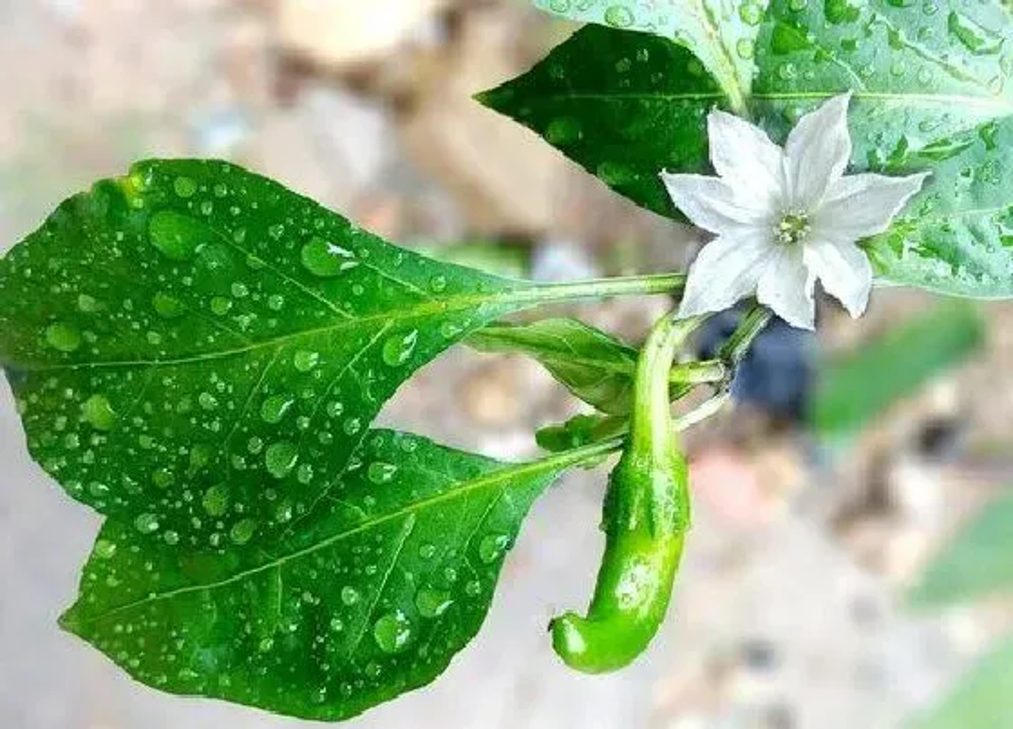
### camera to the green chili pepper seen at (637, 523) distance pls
21.3 cm

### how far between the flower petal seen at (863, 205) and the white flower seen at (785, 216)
0.9 cm

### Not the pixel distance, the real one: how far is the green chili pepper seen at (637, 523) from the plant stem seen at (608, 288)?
2.5 cm

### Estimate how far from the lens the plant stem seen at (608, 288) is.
22.3 cm

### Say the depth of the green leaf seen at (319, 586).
22.8 cm

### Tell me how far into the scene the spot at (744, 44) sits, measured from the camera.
23.1 cm

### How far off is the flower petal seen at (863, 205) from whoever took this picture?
22.5 cm

